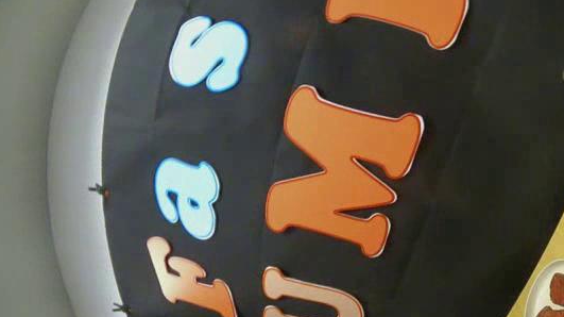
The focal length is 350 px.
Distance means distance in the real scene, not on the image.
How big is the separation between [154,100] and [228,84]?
259 millimetres

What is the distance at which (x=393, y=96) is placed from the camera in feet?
2.213

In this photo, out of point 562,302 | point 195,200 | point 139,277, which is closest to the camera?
point 562,302

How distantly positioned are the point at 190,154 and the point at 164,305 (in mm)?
630

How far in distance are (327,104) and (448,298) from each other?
63.1 centimetres

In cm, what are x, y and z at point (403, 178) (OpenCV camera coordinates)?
(26.3, 4.8, 70.3)

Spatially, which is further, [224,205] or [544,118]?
[224,205]

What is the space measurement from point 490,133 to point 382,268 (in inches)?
17.76

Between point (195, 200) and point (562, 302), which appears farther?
point (195, 200)

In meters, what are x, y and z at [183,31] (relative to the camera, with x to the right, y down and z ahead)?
(-0.297, -0.375, 0.828)

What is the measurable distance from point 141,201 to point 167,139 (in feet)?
0.807

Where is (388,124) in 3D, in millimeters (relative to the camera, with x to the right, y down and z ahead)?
(220, -82, 690)

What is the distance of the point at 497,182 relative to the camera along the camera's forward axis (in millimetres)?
626

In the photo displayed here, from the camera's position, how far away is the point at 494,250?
65.8 cm

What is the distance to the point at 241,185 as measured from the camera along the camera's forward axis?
0.850m

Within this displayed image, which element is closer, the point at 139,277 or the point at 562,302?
the point at 562,302

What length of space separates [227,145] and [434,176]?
499 millimetres

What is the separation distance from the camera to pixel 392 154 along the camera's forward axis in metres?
0.699

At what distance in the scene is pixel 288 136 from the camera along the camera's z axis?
2.539 ft

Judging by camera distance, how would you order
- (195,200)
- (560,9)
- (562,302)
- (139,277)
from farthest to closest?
(139,277) → (195,200) → (560,9) → (562,302)

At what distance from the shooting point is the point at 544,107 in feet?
1.820

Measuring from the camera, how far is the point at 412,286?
75.5 cm

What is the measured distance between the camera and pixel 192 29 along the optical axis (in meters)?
0.816
